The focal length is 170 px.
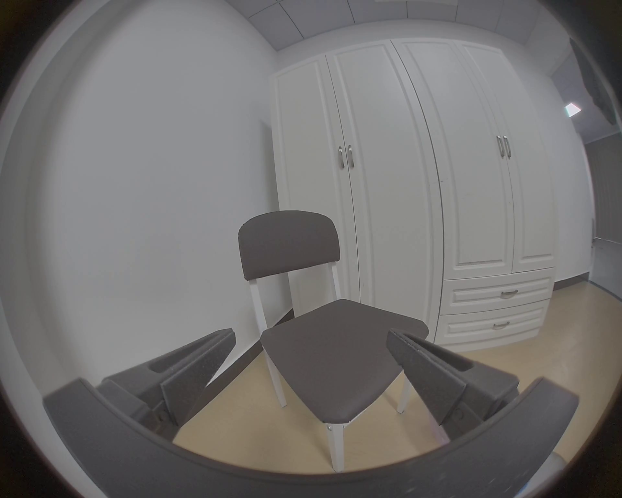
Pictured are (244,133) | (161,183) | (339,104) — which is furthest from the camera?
(244,133)

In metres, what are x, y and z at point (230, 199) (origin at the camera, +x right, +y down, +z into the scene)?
(-0.432, -0.270, 0.834)

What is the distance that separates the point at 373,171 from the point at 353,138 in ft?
0.624

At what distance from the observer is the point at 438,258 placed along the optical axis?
2.099 feet

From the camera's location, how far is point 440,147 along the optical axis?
551 mm

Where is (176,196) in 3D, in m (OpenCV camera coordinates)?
(-0.549, -0.216, 0.554)

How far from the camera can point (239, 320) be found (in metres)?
0.832

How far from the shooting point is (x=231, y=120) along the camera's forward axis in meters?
0.798

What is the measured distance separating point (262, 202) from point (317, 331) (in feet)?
2.966

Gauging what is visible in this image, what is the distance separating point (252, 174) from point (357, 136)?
0.671 metres

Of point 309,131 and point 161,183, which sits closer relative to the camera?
point 161,183

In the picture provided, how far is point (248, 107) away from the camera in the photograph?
92.3cm

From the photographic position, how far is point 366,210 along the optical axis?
0.732 meters

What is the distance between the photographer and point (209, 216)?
710 mm

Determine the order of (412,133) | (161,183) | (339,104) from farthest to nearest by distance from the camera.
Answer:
(339,104) → (412,133) → (161,183)

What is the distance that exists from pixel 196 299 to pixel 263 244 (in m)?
0.434

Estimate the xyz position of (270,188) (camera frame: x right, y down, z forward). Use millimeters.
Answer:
(-296, -448, 1166)

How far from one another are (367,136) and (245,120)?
0.814 m

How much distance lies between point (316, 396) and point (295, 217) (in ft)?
1.677

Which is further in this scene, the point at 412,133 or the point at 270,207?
the point at 270,207

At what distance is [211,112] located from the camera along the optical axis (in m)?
0.656

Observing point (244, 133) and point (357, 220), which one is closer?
point (357, 220)

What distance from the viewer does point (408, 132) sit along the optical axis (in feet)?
1.939
